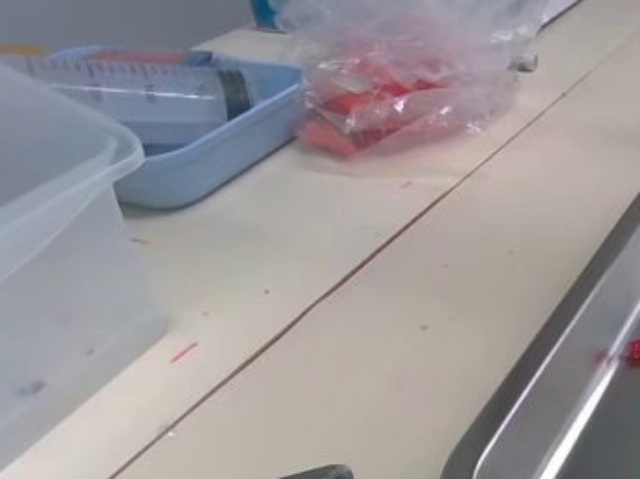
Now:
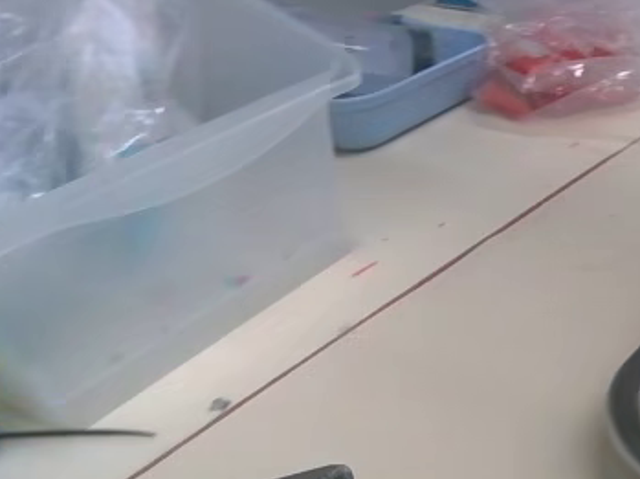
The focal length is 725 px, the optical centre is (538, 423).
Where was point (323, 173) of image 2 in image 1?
[122, 253]
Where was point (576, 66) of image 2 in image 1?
[399, 102]
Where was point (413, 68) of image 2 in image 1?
[227, 114]
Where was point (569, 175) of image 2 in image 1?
[401, 220]
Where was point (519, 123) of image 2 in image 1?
[348, 164]
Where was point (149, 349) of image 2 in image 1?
out of view
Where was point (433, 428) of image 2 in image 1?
out of view
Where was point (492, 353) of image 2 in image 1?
[325, 439]
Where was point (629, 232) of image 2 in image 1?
[465, 281]
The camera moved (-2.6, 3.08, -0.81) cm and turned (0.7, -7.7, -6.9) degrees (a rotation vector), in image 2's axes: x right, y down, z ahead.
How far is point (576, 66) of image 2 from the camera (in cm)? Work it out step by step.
Same point in image 1: (399, 102)
Lens distortion: small
Without the rotation = (399, 102) rotated by (-0.7, 7.7, 6.9) degrees = (536, 108)
Disparity in y = 108 - 66 = 42 px
Pixels from centre = 108 - 423 = -315 px
Depth = (focal length * move down - pixels from centre * move ahead) / disparity = (725 * 3.08 - (-315) * (-0.81)) / 42 = (2233 - 255.15) / 42 = 1977.85 / 42 = 47.1 cm
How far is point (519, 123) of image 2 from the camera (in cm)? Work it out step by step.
Same point in image 1: (348, 164)
Lens distortion: small
Without the rotation = (348, 164) rotated by (-0.7, 7.7, 6.9) degrees = (480, 165)
Disparity in y = 165 - 123 = 42 px
Pixels from centre = 165 - 423 = -258 px
Depth = (focal length * move down - pixels from centre * move ahead) / disparity = (725 * 3.08 - (-258) * (-0.81)) / 42 = (2233 - 208.98) / 42 = 2024.02 / 42 = 48.2 cm
